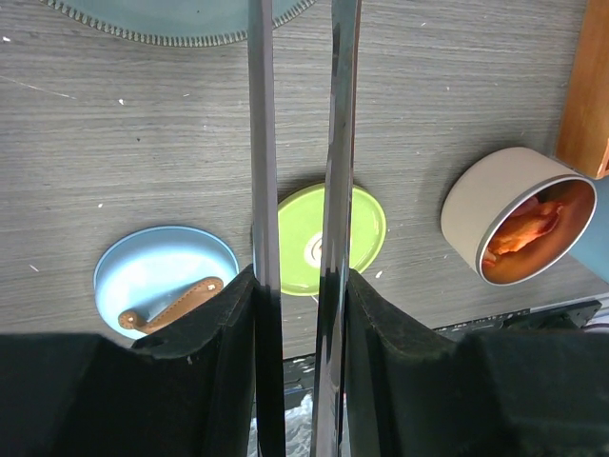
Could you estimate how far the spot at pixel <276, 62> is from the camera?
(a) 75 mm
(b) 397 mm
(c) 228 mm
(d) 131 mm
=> (c)
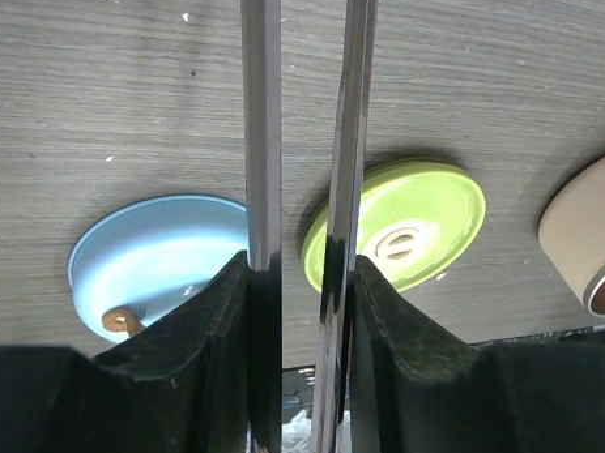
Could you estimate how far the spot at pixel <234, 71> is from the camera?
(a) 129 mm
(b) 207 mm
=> (b)
